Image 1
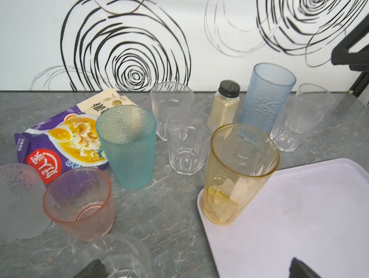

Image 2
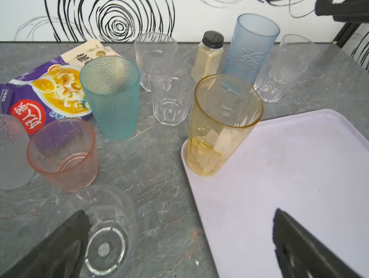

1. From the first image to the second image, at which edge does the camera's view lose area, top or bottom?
Top.
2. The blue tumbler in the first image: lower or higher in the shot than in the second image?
Lower.
